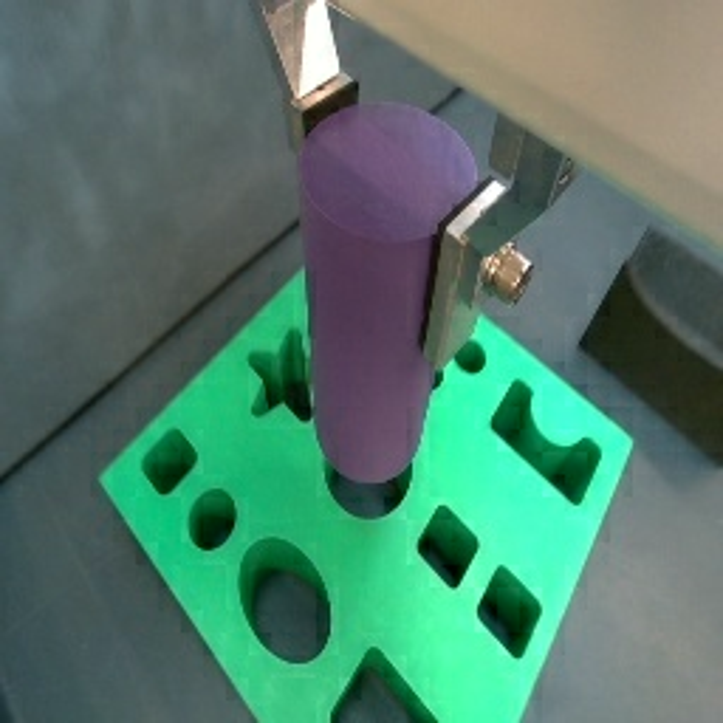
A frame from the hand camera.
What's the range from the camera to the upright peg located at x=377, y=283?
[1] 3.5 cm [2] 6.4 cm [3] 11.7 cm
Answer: 3
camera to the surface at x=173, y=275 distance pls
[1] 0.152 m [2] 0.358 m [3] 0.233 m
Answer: 2
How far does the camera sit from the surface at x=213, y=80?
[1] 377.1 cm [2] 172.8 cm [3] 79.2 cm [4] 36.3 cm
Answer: 4
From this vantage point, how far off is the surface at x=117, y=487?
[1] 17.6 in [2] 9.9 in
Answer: 2
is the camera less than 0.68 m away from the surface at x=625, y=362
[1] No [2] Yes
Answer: 2
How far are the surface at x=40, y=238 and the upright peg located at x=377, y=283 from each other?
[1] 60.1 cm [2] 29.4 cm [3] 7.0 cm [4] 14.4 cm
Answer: 2
